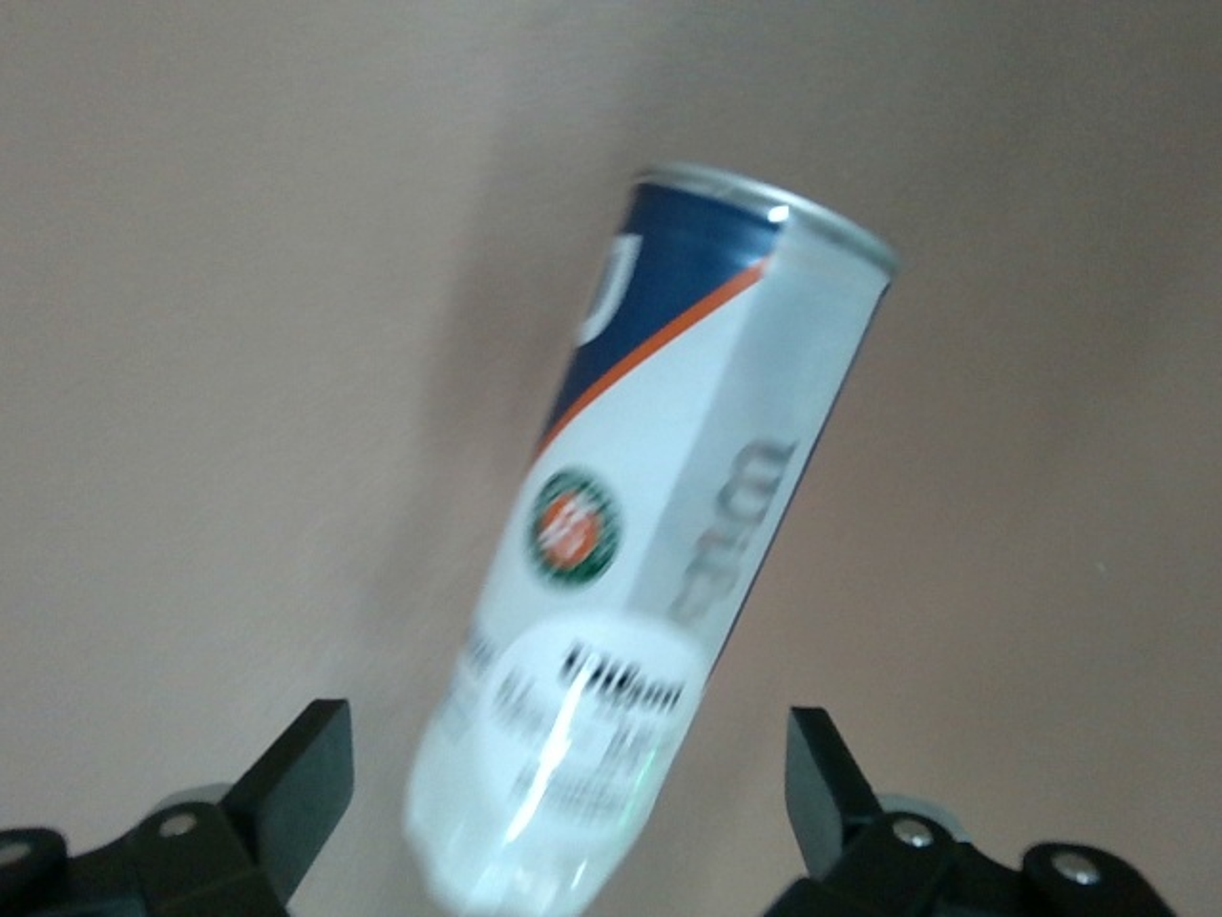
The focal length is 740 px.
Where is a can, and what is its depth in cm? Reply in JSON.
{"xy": [736, 297], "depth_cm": 16.8}
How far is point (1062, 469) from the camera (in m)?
0.269
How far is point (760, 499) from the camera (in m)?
0.184
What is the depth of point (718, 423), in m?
0.174
